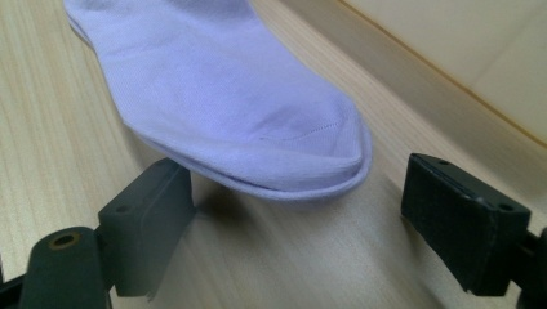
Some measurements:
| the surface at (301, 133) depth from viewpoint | 0.104 metres |
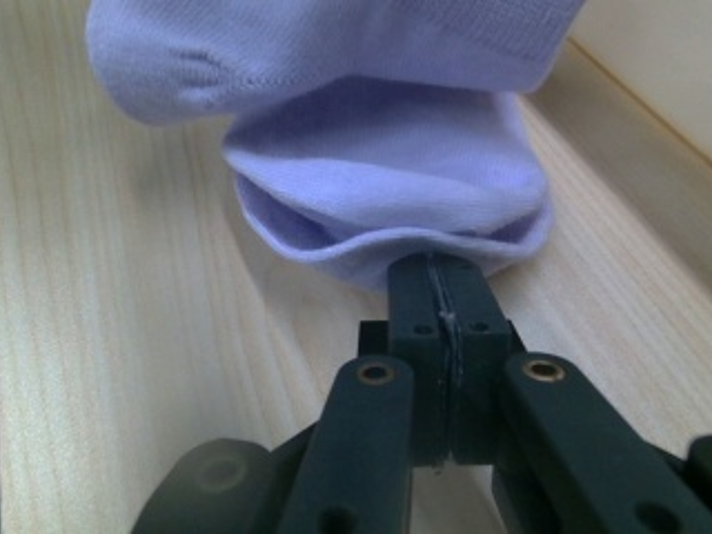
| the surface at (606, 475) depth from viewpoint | 0.048 metres |
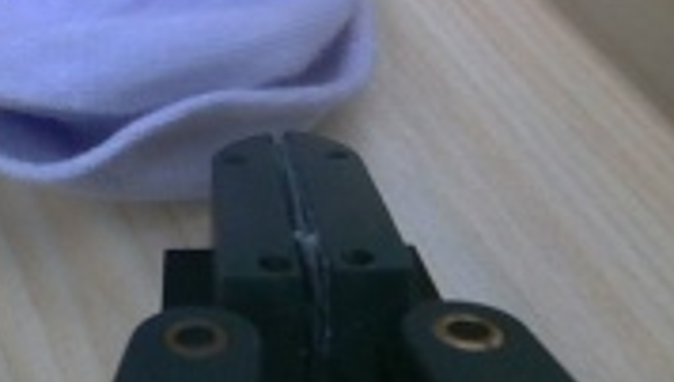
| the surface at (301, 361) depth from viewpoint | 0.069 metres |
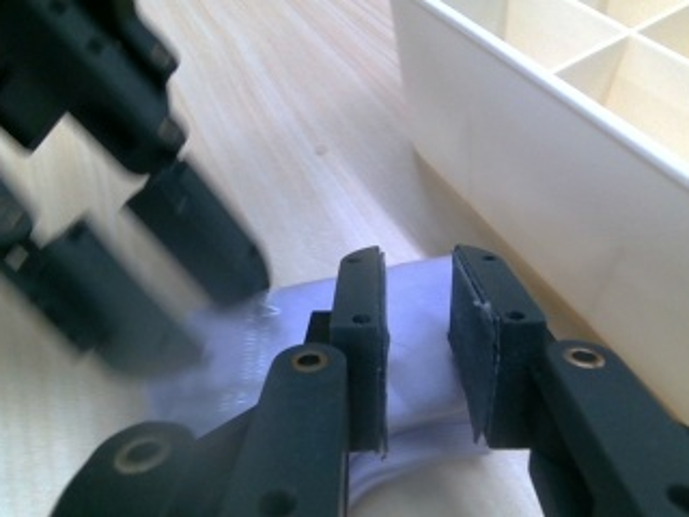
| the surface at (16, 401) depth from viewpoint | 0.164 metres |
